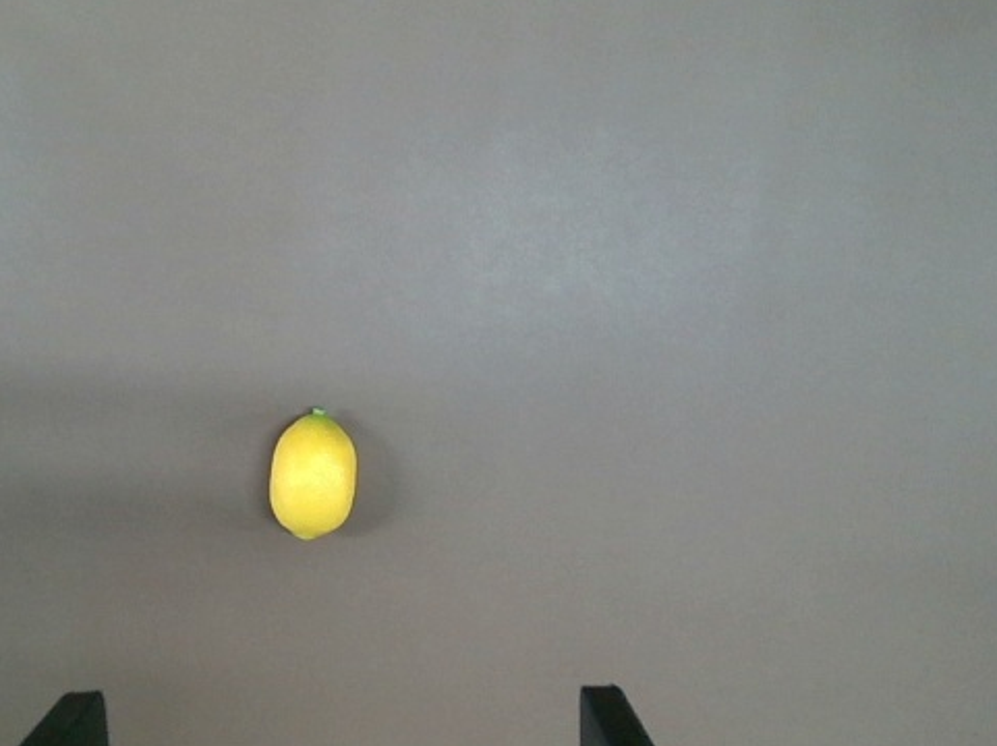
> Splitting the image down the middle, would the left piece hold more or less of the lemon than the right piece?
more
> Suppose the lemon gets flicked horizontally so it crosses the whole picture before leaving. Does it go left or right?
right
